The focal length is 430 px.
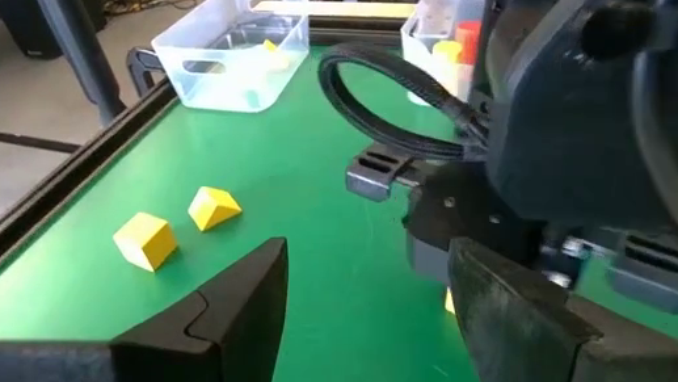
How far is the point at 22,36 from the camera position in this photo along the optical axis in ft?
9.448

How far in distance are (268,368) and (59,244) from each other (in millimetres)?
366

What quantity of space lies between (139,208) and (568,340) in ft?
1.316

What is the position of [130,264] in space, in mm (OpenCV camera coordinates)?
(-170, 60, 345)

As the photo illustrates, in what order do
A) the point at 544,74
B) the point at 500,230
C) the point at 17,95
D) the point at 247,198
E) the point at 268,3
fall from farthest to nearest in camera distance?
the point at 17,95, the point at 268,3, the point at 247,198, the point at 500,230, the point at 544,74

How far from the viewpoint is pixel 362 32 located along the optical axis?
0.607m

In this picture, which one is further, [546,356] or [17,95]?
[17,95]

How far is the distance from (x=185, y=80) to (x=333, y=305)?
0.333 meters

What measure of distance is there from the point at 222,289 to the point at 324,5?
0.723 metres

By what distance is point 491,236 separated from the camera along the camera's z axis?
0.174m

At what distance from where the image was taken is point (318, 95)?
0.517 metres

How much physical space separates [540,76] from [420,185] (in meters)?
0.101

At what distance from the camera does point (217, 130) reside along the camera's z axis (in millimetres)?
480

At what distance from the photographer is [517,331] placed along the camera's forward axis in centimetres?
7.5

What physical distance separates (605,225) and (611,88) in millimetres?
41

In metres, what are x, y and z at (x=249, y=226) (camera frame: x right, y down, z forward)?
(-0.077, 0.030, 0.366)

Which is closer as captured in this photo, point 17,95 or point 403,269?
point 403,269

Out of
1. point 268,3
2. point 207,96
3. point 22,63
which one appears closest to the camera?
point 207,96

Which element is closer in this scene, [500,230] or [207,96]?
[500,230]

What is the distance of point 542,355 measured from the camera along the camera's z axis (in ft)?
0.224

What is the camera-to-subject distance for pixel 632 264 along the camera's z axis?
0.186 m

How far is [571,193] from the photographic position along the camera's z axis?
0.385ft

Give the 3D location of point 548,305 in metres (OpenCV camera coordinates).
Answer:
(0.035, 0.019, 0.071)
